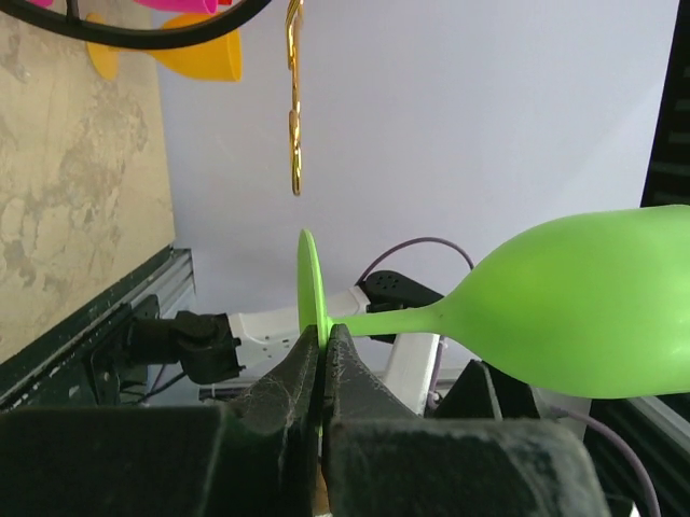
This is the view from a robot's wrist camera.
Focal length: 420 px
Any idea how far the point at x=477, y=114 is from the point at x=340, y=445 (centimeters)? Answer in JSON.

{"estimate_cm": 82.4}

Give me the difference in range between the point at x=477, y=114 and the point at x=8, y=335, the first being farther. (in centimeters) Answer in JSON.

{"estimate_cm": 40.8}

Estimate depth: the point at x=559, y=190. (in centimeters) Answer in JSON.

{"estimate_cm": 81.9}

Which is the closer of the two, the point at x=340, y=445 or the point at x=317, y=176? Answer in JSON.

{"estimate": "point at x=340, y=445"}

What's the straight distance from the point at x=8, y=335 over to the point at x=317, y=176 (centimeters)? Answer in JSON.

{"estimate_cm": 54.4}

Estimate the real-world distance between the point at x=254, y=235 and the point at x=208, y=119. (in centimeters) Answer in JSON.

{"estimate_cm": 22.9}

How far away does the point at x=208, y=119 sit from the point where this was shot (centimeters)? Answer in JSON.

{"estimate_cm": 75.5}

